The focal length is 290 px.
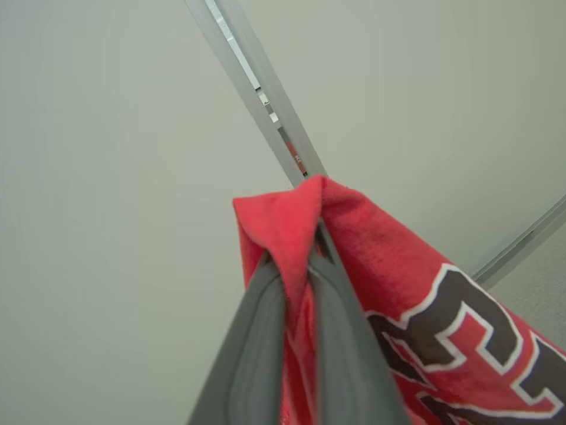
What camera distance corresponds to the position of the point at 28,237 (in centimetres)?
50.5

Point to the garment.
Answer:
(372,253)

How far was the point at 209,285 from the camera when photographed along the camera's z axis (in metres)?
0.616

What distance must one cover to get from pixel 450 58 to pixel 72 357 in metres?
1.027

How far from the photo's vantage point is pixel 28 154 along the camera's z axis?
47.6cm

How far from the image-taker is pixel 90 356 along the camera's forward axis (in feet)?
1.925

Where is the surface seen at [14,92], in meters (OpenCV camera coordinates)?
(-0.436, -0.194, 0.449)

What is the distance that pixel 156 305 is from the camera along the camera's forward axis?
0.596 meters

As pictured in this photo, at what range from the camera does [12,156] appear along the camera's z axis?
47.0 centimetres

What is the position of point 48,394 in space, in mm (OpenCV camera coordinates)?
(-482, 373, 583)

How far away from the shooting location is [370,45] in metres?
0.571

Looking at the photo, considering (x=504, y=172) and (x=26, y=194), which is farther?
(x=504, y=172)

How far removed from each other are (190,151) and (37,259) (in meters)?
0.336

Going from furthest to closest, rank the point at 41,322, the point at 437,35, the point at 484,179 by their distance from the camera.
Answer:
1. the point at 484,179
2. the point at 437,35
3. the point at 41,322

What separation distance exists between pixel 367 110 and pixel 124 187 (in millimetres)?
509

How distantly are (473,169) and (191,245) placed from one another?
70.8 centimetres

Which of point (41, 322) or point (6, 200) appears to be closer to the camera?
point (6, 200)

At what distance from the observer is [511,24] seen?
2.093 feet
